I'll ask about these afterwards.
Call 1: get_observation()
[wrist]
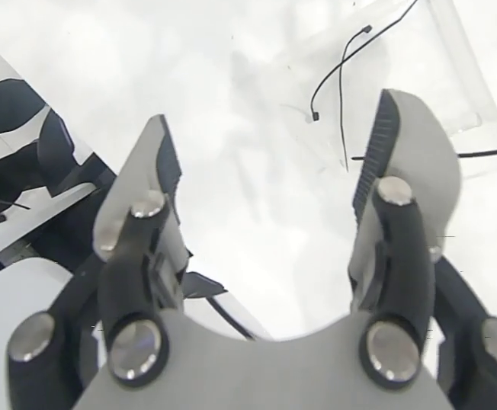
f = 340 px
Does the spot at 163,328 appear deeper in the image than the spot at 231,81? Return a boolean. false
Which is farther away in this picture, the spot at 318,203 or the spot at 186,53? the spot at 318,203
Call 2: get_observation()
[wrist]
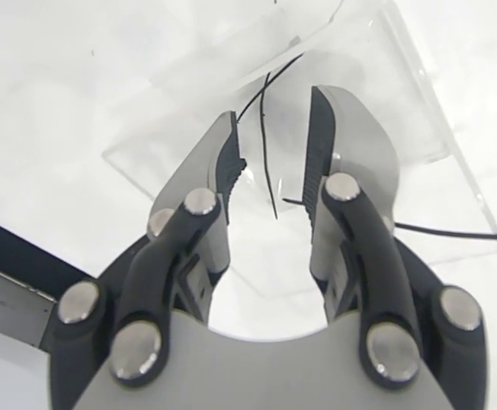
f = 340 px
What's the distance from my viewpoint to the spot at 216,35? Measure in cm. 11.1 cm
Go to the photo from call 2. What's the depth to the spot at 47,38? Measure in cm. 12.3 cm
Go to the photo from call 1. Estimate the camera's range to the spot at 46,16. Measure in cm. 22.0 cm
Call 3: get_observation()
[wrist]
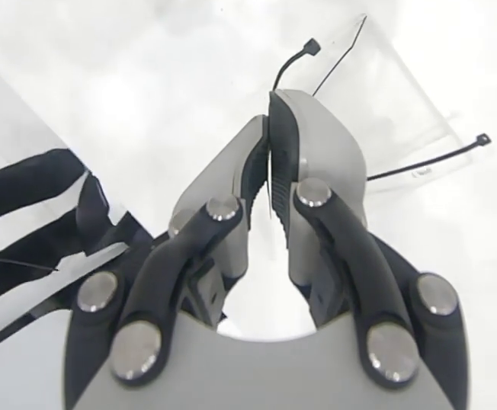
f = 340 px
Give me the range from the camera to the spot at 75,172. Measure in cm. 109.2 cm
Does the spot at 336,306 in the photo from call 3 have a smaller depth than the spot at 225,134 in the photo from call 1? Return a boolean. true
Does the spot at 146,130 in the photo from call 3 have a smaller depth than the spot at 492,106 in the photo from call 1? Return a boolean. false
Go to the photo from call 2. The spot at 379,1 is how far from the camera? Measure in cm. 9.2 cm
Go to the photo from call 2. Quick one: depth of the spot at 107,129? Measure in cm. 15.5 cm
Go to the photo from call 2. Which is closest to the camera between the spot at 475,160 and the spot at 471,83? the spot at 471,83
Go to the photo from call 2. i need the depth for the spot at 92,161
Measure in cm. 17.4 cm
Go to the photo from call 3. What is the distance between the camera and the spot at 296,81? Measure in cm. 20.8 cm
